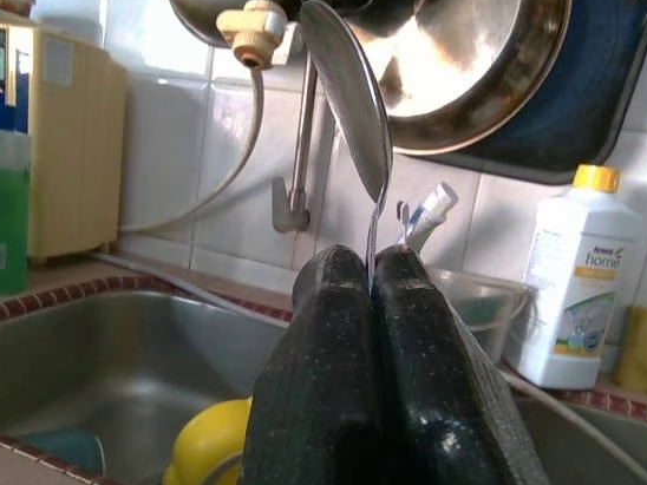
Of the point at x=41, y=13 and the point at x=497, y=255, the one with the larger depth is the point at x=41, y=13.
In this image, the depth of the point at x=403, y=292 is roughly 3 in.
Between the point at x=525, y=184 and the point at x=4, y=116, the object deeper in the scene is the point at x=525, y=184.
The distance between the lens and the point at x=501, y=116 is 19 in.
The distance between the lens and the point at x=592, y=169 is 19 in.
